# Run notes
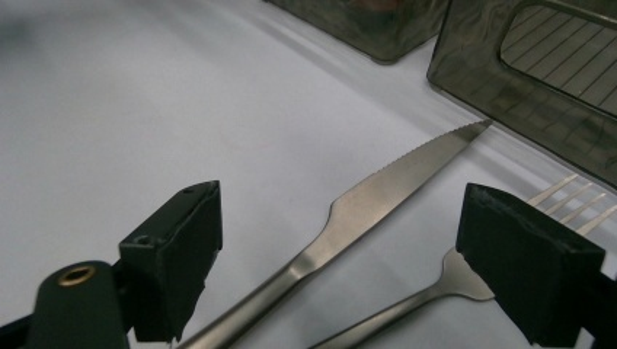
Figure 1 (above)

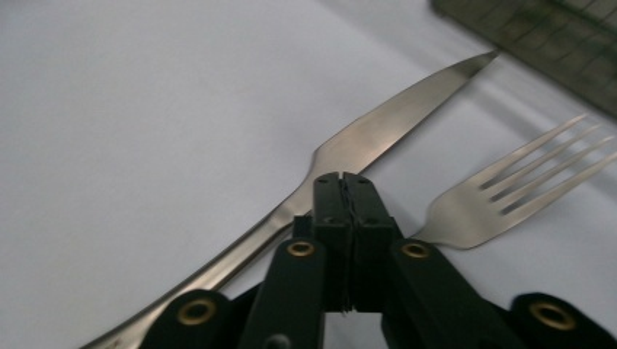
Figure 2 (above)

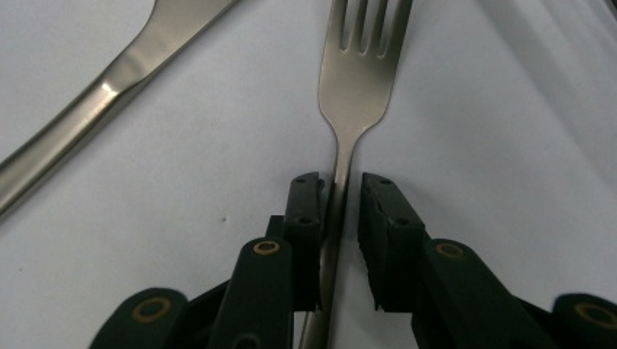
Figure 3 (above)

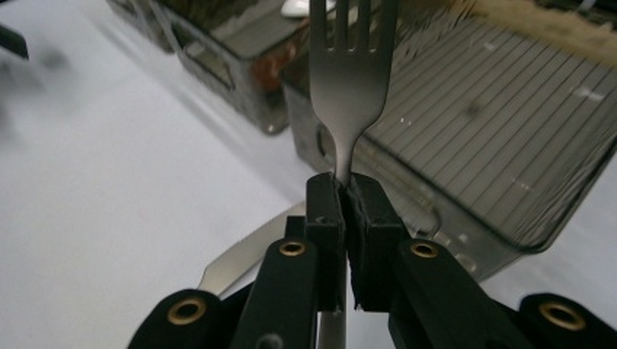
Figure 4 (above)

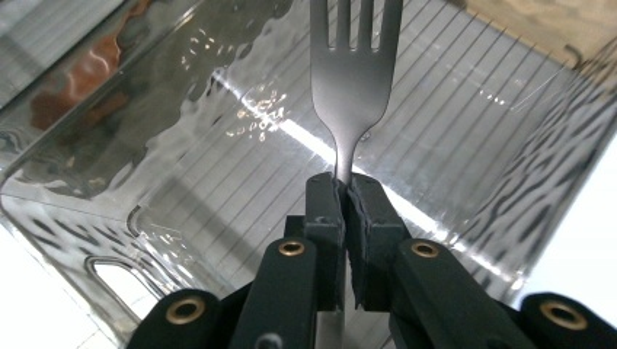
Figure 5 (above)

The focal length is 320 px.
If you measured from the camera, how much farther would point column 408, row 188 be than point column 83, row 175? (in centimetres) roughly 4.4 centimetres
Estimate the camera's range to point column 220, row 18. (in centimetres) roughly 14.1 centimetres
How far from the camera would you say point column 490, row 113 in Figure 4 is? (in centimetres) roughly 24.8 centimetres
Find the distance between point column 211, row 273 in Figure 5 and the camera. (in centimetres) roughly 17.0 centimetres
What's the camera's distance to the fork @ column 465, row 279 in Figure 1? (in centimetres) roughly 12.2 centimetres
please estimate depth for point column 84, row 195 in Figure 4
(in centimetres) roughly 24.9 centimetres
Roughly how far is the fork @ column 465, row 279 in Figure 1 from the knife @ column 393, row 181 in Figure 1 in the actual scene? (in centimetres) roughly 5.0 centimetres
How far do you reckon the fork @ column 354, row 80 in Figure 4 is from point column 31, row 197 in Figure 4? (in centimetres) roughly 29.0 centimetres
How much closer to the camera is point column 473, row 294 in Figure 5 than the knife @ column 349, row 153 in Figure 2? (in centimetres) 7.7 centimetres
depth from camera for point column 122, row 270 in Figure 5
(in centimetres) roughly 13.3 centimetres
